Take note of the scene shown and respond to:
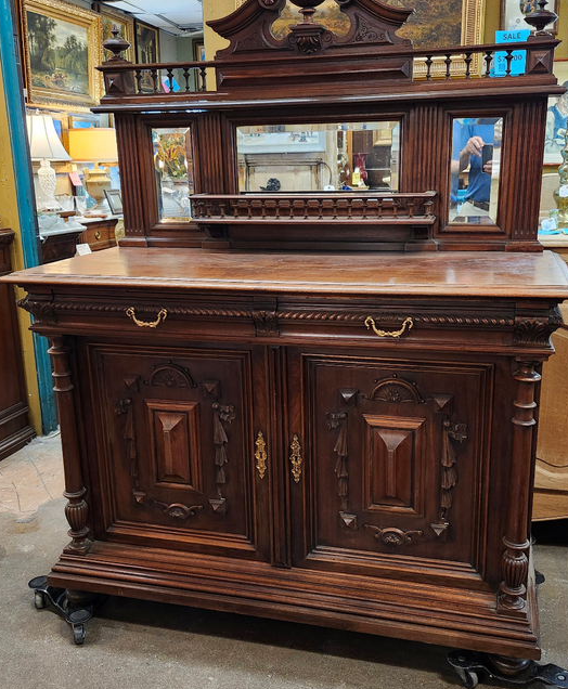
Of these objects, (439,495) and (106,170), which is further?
(106,170)

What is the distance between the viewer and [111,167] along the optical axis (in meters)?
6.11

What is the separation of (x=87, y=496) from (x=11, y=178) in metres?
1.85

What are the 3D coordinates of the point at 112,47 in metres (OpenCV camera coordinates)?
(-0.60, -1.04, 2.31)

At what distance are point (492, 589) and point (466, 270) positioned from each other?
0.91m

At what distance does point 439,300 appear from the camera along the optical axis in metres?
1.66

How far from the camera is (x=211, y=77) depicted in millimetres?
2837

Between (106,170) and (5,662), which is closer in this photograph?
(5,662)

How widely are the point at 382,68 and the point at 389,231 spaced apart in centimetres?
53

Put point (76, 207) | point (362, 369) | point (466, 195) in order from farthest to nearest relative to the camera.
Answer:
point (76, 207), point (466, 195), point (362, 369)

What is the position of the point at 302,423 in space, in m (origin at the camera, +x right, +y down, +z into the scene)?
(0.06, 0.23, 1.94)

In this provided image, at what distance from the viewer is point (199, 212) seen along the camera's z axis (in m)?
2.35

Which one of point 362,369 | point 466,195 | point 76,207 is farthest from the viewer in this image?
point 76,207

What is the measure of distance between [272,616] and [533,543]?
111cm

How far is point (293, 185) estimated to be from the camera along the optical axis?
2312 mm

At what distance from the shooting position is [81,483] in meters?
2.19

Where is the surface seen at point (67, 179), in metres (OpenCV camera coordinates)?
(-1.80, -1.38, 5.52)

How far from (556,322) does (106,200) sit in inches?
197

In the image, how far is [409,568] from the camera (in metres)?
1.95

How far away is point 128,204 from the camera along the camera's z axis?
97.1 inches

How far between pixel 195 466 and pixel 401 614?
29.4 inches

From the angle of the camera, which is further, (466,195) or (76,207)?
(76,207)

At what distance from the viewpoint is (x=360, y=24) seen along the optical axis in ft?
7.08
